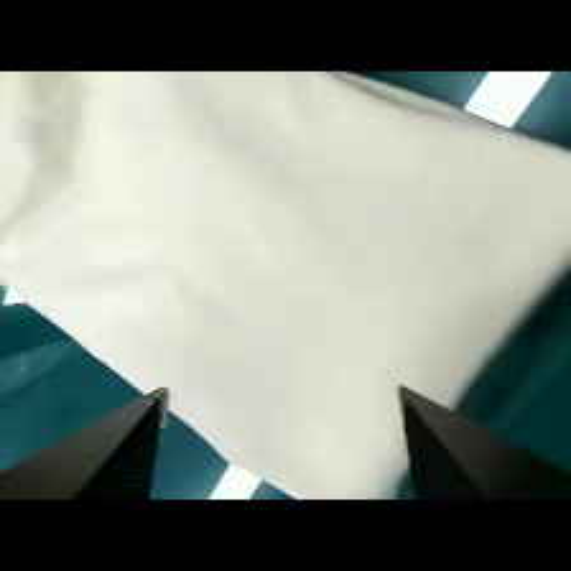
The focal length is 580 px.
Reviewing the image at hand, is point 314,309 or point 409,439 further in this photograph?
point 314,309

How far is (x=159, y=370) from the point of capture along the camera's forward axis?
0.370 m

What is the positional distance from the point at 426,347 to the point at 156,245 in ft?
0.551

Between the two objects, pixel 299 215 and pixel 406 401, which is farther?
pixel 299 215

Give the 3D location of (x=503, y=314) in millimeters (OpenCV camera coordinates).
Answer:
(105, -1, 241)

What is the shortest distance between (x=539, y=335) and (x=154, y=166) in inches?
8.52

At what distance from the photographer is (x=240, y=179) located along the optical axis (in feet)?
0.985

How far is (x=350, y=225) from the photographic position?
271 mm

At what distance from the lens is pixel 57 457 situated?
0.123 meters

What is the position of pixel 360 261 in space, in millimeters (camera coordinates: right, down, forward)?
(53, -26, 272)

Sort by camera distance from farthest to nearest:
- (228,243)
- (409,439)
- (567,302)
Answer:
(228,243) > (567,302) > (409,439)

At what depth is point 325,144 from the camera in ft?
0.883

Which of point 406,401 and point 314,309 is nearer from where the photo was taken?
point 406,401

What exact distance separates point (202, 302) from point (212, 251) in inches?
1.22

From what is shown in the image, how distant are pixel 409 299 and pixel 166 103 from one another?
167mm

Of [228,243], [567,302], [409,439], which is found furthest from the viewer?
[228,243]

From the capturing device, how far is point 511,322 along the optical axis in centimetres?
24.0

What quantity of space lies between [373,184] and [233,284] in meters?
0.095

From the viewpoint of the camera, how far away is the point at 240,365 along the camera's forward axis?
1.076ft

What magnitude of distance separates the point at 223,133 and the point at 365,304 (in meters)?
0.114

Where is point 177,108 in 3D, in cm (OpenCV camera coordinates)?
(-3.8, -11.2, 31.3)

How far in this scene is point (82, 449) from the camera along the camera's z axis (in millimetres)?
126

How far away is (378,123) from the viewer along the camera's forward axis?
25.3cm
